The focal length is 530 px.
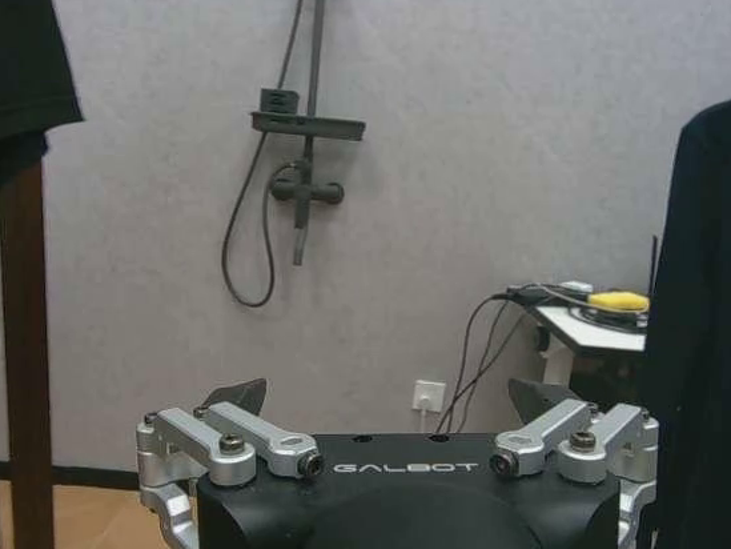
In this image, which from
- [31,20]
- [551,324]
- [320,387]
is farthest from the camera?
[320,387]

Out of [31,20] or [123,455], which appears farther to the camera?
[123,455]

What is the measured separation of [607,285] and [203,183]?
44.49 inches

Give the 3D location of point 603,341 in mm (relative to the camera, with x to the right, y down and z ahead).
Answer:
(433, 122, 954)

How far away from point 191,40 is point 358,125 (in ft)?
1.626

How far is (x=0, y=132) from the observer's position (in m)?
0.358

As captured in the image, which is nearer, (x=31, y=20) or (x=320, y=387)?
(x=31, y=20)

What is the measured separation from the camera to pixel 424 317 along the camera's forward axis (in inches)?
57.34

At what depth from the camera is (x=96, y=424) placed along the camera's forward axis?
4.988ft

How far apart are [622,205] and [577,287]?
0.265m

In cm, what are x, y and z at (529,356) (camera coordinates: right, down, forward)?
(45.3, 22.7, 145.6)

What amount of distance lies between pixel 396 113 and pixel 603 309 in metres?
0.694

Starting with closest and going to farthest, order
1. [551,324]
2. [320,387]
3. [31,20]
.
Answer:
[31,20], [551,324], [320,387]

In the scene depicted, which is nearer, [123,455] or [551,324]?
[551,324]

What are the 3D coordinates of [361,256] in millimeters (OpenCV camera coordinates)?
(-11, -49, 1425)

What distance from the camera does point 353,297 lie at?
1.447 m

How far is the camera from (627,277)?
1433 mm

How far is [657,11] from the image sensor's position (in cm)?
130.4

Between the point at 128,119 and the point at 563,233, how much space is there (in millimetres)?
1193

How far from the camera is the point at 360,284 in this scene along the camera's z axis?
1439mm

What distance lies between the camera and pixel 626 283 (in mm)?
1435

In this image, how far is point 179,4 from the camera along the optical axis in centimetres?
130.2

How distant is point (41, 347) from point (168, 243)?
2.591ft
